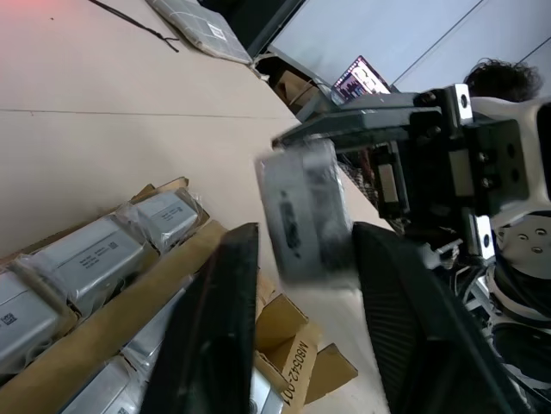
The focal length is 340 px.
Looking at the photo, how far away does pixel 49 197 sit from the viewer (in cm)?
19.5

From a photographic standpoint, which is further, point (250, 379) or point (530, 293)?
point (530, 293)

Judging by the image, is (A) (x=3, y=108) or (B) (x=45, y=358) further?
(A) (x=3, y=108)

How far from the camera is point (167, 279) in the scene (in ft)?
0.529

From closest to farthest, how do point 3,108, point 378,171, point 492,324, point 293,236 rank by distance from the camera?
point 293,236
point 378,171
point 3,108
point 492,324

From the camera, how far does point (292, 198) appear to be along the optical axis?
96mm

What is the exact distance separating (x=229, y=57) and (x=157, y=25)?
155 mm

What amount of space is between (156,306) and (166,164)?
0.571 ft

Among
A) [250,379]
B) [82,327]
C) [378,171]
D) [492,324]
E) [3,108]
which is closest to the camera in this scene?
[250,379]

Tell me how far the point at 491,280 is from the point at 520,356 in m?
0.075

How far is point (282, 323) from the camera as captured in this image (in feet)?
0.691

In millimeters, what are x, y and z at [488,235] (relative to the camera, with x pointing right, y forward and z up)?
(84, 132, -10)

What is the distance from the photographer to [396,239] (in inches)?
3.83

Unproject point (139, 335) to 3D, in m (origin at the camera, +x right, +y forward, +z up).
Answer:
(-0.053, 0.132, -0.049)

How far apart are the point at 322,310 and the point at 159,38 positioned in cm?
41.9

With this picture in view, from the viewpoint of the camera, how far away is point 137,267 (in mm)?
161

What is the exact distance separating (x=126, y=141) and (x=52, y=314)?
186 mm

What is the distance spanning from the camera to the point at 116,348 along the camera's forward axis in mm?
124

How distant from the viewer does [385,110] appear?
119mm

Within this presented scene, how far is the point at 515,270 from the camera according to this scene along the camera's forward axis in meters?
0.241

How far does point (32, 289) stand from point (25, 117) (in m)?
0.153

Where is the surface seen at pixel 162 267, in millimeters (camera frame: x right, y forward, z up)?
(-56, 168, -29)

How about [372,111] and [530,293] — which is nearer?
[372,111]
